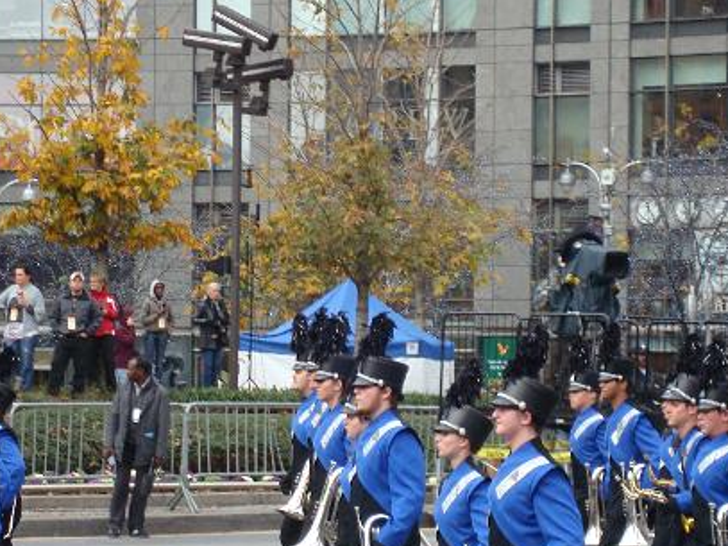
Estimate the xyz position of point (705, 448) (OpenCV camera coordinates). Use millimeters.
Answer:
(1932, 991, 12230)

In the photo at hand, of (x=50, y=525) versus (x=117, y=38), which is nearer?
(x=50, y=525)

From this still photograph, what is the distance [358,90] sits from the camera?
40363mm

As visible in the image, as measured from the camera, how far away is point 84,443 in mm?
22821

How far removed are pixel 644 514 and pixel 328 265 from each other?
1819cm

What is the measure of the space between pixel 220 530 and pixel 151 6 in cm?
3385

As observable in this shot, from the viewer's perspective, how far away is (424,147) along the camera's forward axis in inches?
1720

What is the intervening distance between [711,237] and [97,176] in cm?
2283

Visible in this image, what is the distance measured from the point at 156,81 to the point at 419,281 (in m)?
15.4

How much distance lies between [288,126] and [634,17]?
10359 mm

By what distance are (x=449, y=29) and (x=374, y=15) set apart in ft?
26.6

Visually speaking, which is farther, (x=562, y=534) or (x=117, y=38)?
(x=117, y=38)

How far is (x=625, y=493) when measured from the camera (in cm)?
1473

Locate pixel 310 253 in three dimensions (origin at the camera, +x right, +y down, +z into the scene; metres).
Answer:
(-0.82, -0.30, 32.87)

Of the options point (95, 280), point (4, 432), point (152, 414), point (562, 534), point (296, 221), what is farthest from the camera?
point (296, 221)

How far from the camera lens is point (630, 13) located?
52.9m

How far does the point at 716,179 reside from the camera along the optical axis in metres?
47.7

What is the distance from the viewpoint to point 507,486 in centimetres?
926

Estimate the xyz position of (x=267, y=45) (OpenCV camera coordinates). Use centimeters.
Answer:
(-112, -264, 2512)

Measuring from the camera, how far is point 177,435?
76.4ft

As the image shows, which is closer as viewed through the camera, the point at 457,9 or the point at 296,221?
the point at 296,221

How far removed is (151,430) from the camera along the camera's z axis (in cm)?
2047

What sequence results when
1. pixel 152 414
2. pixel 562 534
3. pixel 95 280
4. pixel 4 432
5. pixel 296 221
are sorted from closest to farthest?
pixel 562 534
pixel 4 432
pixel 152 414
pixel 95 280
pixel 296 221
